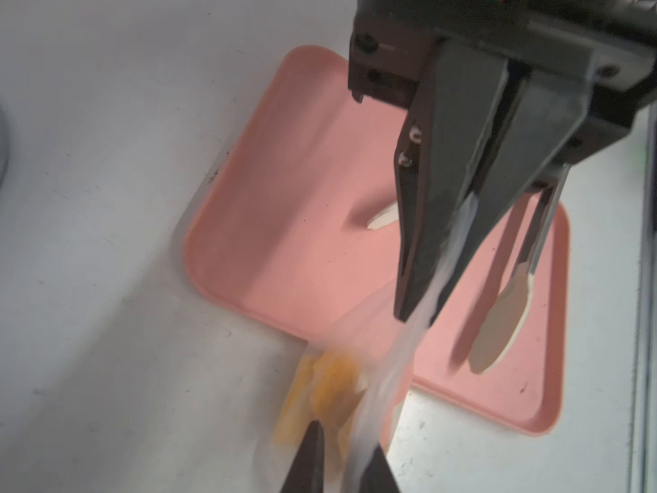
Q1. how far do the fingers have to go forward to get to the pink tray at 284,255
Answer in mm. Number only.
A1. 127

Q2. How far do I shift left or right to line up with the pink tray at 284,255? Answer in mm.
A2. left 27

